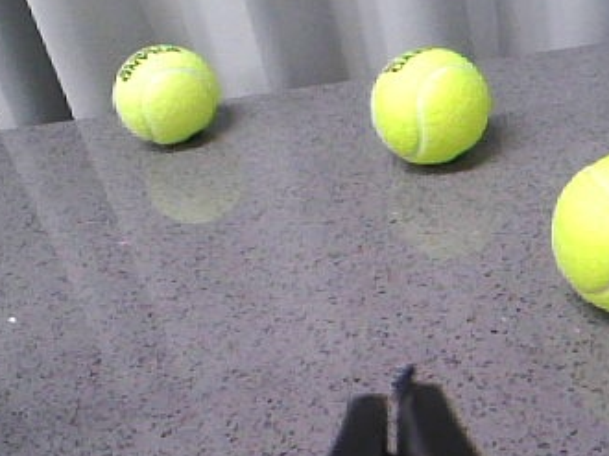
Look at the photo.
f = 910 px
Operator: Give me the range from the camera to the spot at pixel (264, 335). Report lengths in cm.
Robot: 42.1 centimeters or so.
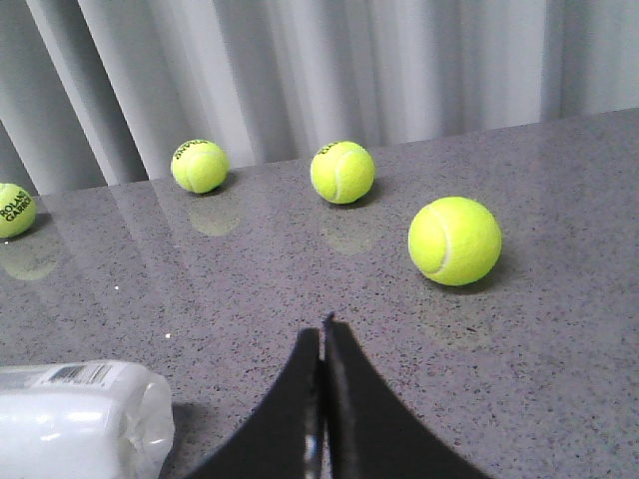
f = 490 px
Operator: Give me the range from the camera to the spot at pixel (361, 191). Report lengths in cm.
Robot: 50.8 centimeters or so.
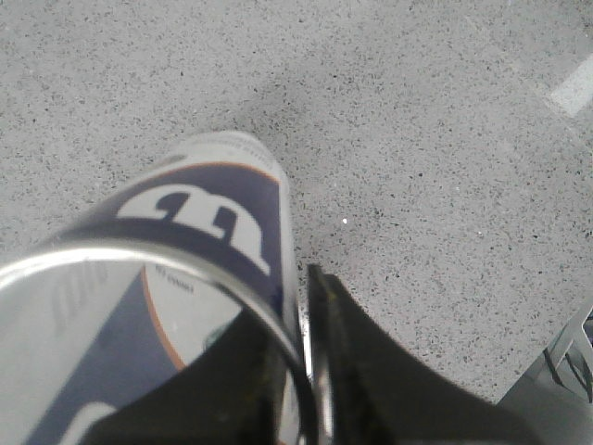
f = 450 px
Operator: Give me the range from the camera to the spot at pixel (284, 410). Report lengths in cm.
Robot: 8.8 centimeters or so.
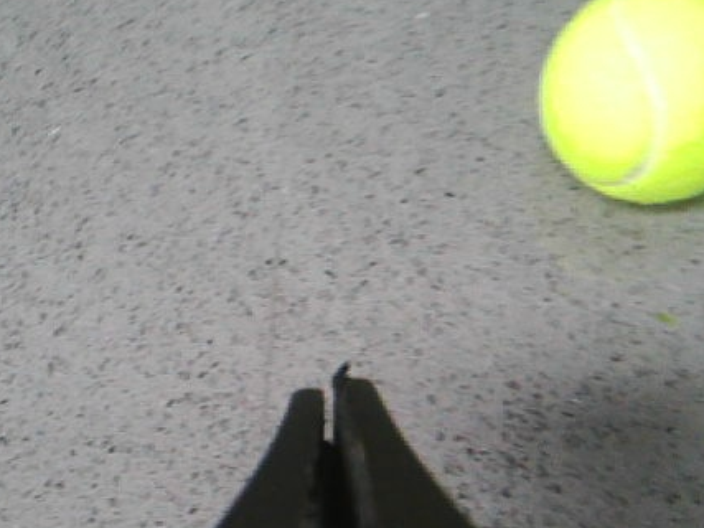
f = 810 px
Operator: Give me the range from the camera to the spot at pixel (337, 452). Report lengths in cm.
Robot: 9.6 centimeters or so.
